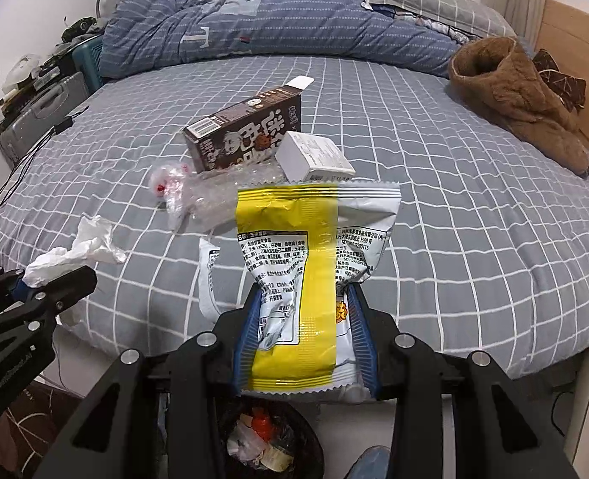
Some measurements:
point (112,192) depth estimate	0.32 m
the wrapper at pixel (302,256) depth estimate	0.11 m
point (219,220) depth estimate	0.27 m
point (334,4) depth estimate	0.61 m
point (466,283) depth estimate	0.24 m
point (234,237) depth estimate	0.27 m
